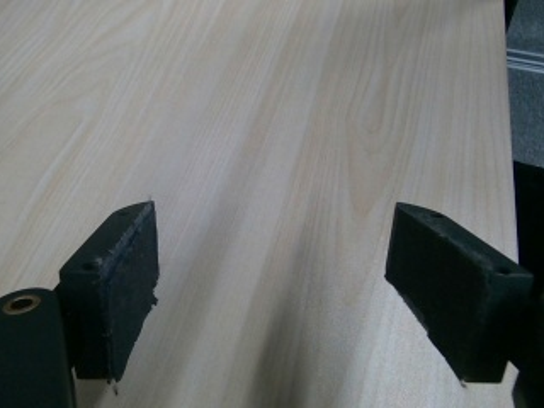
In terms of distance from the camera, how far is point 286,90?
0.219m

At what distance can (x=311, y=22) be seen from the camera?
0.252 metres

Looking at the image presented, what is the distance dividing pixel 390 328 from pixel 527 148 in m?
1.156

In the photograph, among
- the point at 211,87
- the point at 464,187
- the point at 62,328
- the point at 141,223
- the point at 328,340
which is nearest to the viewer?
the point at 62,328

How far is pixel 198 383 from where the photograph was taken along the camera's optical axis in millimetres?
140

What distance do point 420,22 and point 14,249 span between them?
0.914 ft

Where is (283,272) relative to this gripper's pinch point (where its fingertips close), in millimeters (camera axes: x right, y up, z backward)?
(4, -23, -50)

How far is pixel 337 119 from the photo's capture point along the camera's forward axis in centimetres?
21.0

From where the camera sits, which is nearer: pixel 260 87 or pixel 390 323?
pixel 390 323

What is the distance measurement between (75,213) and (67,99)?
0.266ft

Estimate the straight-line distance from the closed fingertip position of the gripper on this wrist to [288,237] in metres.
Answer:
0.059

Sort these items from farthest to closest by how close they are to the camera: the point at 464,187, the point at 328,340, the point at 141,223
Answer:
1. the point at 464,187
2. the point at 328,340
3. the point at 141,223

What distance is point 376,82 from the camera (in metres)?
0.225

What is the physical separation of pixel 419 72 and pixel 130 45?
18.4 centimetres

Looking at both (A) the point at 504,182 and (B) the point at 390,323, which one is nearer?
(B) the point at 390,323

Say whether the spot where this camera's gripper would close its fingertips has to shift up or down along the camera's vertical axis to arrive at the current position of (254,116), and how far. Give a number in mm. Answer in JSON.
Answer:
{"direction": "up", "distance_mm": 57}

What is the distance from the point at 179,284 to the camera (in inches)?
6.24

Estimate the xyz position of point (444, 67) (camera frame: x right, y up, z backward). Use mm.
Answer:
(105, 84, -234)

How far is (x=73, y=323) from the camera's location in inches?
2.66

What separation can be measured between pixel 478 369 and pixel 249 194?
0.409 feet

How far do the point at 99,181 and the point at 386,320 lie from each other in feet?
0.495

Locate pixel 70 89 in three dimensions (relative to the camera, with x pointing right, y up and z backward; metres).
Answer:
(-0.123, 0.070, -0.215)

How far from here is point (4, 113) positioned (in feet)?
0.670

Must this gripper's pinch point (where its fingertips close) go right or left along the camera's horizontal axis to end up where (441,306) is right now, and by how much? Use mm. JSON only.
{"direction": "right", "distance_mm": 37}

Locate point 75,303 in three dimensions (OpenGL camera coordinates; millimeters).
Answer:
(-37, -19, -67)

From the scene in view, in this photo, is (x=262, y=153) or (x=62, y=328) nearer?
(x=62, y=328)

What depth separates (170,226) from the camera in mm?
172
